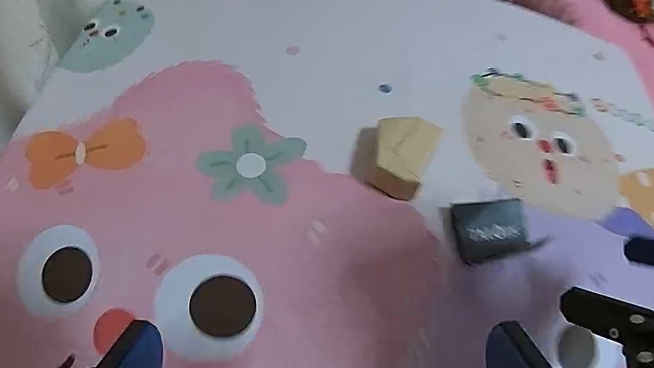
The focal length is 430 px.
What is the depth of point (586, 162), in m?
0.334
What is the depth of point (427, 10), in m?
0.416
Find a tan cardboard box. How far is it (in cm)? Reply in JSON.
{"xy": [396, 156], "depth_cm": 28.3}
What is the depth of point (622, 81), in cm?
41.0
